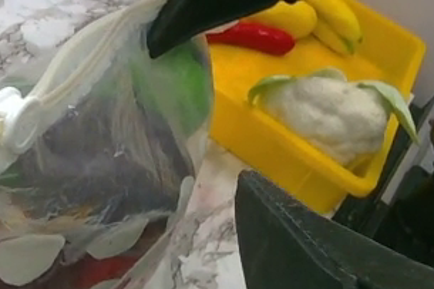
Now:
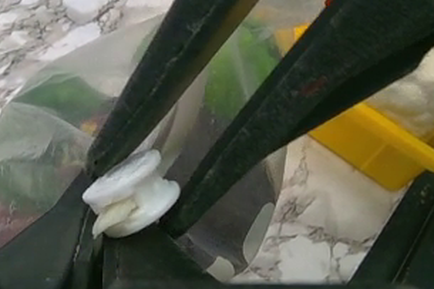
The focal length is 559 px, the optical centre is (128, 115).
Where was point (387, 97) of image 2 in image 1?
[313, 128]
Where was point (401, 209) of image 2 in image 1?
hidden
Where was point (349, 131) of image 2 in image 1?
[280, 158]
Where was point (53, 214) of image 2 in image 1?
on the gripper
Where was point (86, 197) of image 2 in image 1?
moved
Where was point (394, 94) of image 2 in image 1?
[319, 125]
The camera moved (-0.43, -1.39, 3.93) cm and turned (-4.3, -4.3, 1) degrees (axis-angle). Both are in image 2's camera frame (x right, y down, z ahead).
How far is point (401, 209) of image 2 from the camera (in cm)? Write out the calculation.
Same point in image 1: hidden, so can't triangulate
Estimated depth ≈ 46.2 cm
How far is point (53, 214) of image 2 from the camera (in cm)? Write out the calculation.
Same point in image 1: it moves with the camera, so can't triangulate
Estimated depth ≈ 10.7 cm
